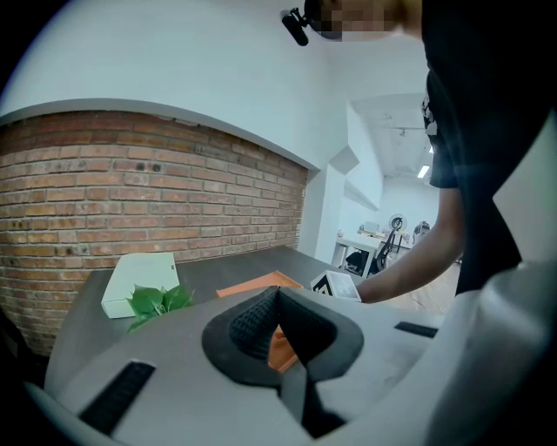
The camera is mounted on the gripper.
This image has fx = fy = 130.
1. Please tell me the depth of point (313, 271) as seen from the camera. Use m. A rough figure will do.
0.71m
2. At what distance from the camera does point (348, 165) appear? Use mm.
1157mm
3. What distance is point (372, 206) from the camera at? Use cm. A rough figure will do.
354cm
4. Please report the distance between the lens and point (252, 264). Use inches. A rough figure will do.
28in
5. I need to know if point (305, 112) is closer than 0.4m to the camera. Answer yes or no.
no
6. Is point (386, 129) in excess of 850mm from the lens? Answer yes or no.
yes
